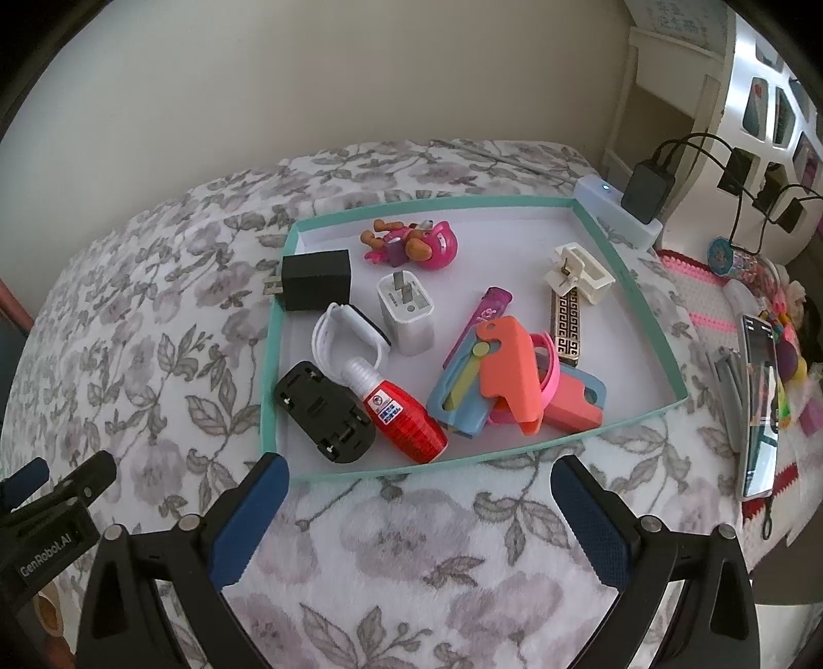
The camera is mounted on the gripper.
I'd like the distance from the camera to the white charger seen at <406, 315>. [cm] 18.9 cm
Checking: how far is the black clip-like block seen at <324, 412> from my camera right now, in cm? 18.1 cm
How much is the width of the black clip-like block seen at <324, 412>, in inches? 1.5 in
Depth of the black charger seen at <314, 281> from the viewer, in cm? 20.9 cm
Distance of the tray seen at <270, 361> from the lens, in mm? 200 mm
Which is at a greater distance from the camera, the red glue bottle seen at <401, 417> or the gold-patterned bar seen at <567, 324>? the gold-patterned bar
